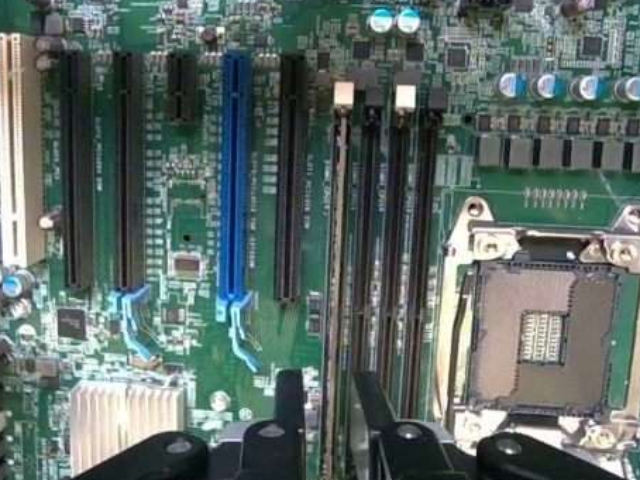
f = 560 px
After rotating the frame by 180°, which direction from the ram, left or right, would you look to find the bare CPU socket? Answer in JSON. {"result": "left"}
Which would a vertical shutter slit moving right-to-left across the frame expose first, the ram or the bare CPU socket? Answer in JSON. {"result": "the bare CPU socket"}
